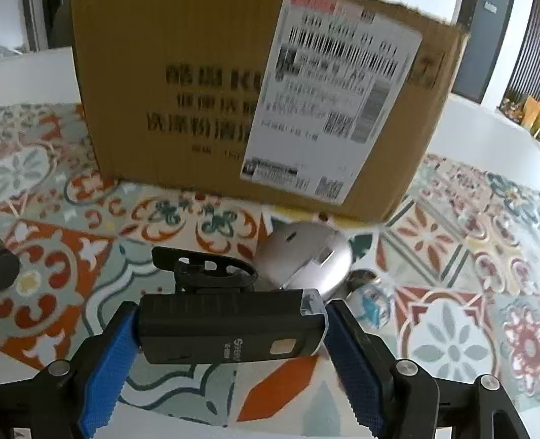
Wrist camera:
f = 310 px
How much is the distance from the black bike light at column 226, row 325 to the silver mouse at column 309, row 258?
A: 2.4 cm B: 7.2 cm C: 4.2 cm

B

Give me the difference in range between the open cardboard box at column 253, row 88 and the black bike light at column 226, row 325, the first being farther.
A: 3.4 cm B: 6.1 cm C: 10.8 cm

B

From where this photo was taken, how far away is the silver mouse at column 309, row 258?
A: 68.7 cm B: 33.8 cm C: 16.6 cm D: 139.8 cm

C

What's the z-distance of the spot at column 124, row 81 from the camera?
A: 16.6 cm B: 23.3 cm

A

